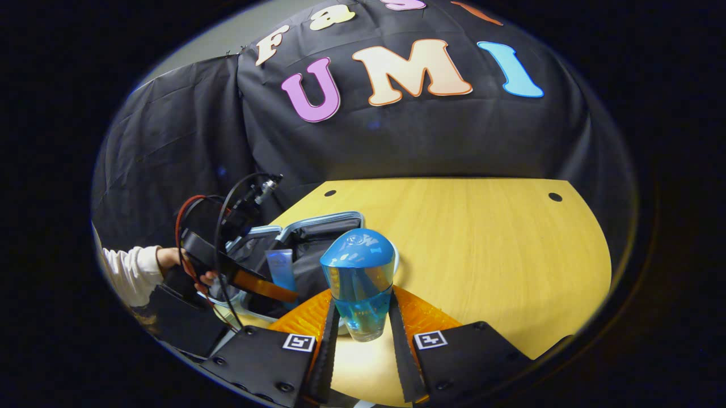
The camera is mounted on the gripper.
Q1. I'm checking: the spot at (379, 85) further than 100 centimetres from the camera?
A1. No.

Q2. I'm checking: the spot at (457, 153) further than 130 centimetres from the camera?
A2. No.

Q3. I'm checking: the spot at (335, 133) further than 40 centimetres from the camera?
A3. Yes.

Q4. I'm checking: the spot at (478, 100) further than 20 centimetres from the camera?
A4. Yes.

